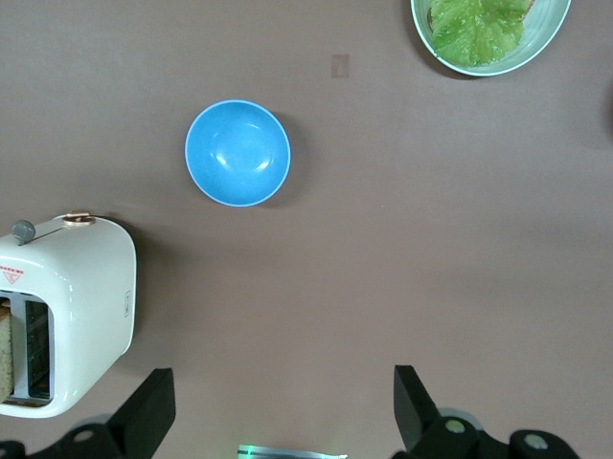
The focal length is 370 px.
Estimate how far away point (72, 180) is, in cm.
53.7
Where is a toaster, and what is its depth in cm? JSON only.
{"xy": [67, 267], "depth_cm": 41.3}
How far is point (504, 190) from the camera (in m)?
0.537
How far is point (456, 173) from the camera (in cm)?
53.1
